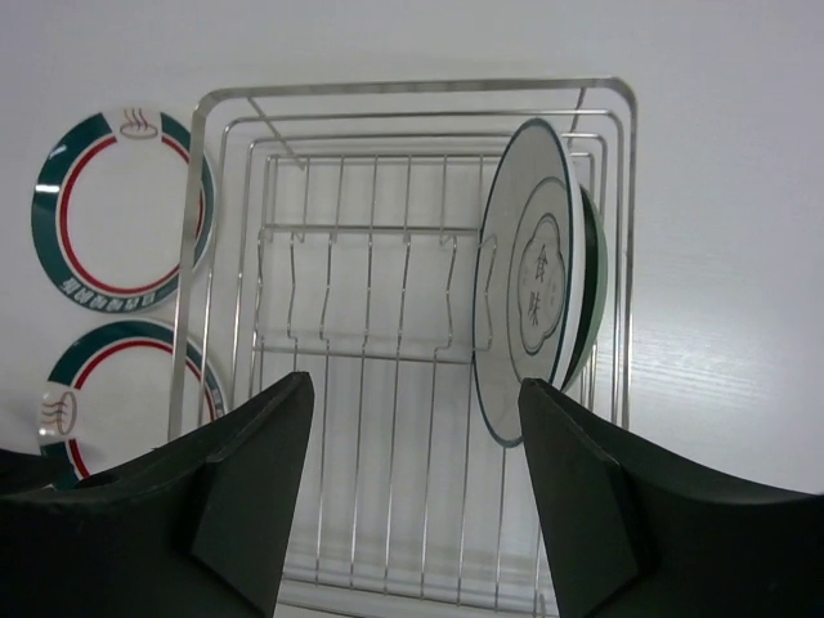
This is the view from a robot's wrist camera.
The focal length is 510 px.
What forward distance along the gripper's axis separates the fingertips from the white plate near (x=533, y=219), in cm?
Roughly 17 cm.
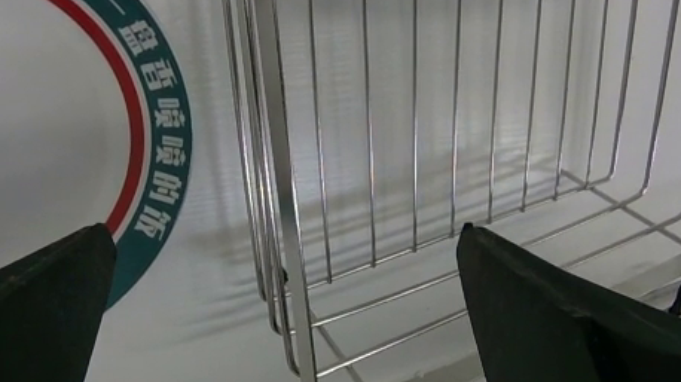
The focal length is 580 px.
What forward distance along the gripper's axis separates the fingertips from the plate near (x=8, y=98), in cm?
Roughly 10 cm.
